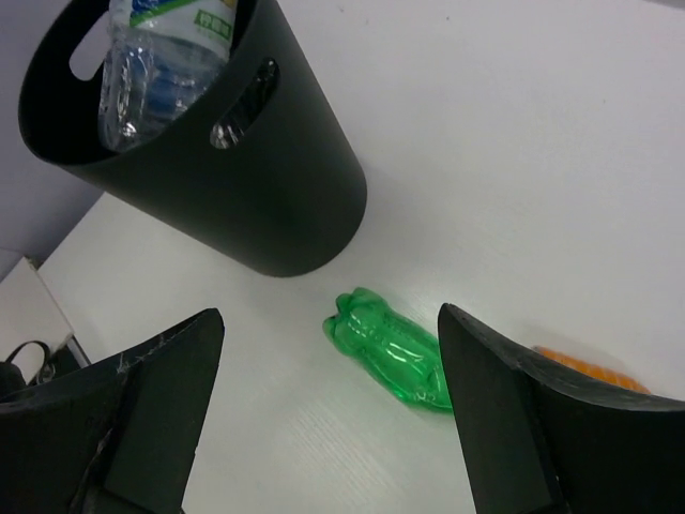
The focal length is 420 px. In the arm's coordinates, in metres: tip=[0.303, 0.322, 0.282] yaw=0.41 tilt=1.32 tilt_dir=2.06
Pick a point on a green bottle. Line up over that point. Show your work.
Green bottle: at (391, 354)
Spot straight below the gripper: (428, 391)
Error right in the image ≈ -0.026 m
Error up in the image ≈ 0.030 m
Image right, in the arm's axes = (cos(yaw), sin(yaw)) = (cos(0.41), sin(0.41)) = (0.917, 0.399)
Image up, in the arm's axes = (-sin(yaw), cos(yaw)) = (-0.399, 0.917)
Move = error right × image right + error up × image up = -0.026 × (0.917, 0.399) + 0.030 × (-0.399, 0.917) = (-0.036, 0.017) m
Goal = tip + move = (0.303, 0.322) + (-0.036, 0.017) = (0.267, 0.339) m
Distance to move = √((-0.036)² + 0.017²) = 0.040 m
Lined up to begin with (within 0.02 m)? 0.040 ≥ 0.02, so no
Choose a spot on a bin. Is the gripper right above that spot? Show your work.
Bin: at (237, 182)
Spot straight below the gripper: (428, 391)
Error right in the image ≈ -0.093 m
Error up in the image ≈ 0.123 m
Image right, in the arm's axes = (cos(yaw), sin(yaw)) = (cos(0.41), sin(0.41)) = (0.917, 0.399)
Image up, in the arm's axes = (-sin(yaw), cos(yaw)) = (-0.399, 0.917)
Move = error right × image right + error up × image up = -0.093 × (0.917, 0.399) + 0.123 × (-0.399, 0.917) = (-0.134, 0.076) m
Goal = tip + move = (0.303, 0.322) + (-0.134, 0.076) = (0.169, 0.398) m
Distance to move = √((-0.134)² + 0.076²) = 0.154 m
Lined up (within 0.02 m)? 0.154 ≥ 0.02, so no
